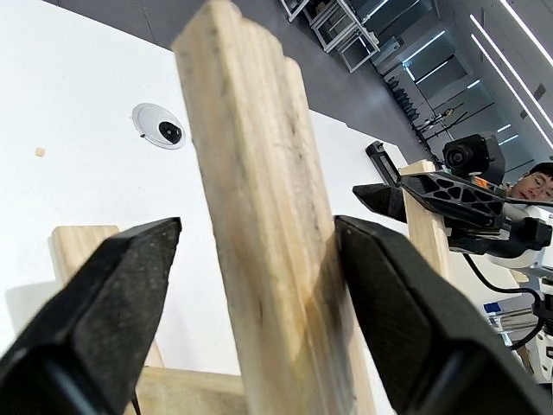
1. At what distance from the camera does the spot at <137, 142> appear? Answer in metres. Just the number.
0.268
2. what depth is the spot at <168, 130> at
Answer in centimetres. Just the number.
30.1
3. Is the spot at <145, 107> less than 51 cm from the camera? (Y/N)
Y
